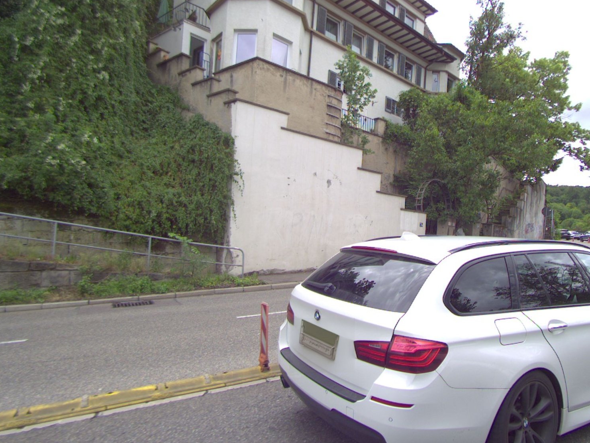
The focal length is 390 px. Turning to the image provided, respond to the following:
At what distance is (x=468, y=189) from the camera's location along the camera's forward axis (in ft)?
56.7

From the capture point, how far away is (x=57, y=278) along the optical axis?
30.3 feet

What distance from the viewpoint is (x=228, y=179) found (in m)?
12.1

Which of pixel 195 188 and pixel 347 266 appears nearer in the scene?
pixel 347 266

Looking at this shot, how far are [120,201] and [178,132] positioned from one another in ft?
11.1

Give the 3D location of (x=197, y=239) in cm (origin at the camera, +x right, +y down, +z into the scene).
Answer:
(-257, 47, 1072)

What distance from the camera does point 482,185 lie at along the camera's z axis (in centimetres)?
1770

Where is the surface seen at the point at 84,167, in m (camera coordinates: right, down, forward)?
(-5.43, -1.35, 10.76)

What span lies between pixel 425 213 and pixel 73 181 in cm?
1422

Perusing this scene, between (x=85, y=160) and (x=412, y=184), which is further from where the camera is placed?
(x=412, y=184)

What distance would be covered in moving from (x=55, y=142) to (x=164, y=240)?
3501mm

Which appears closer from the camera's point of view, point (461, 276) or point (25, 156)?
point (461, 276)

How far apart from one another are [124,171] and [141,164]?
1.75ft

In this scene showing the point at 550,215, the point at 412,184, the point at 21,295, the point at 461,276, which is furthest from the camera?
the point at 550,215

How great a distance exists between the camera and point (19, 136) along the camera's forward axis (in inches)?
429

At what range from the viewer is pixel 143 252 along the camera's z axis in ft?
37.5

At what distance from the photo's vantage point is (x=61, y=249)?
10646mm

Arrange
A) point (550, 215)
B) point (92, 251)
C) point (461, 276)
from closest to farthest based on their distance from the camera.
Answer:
point (461, 276)
point (92, 251)
point (550, 215)

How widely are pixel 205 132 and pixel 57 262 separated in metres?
5.38

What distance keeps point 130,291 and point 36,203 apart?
3481 mm

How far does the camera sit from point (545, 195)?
33024 mm

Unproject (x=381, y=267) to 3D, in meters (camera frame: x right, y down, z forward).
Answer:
(0.48, 0.24, 2.10)

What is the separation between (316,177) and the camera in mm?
13835
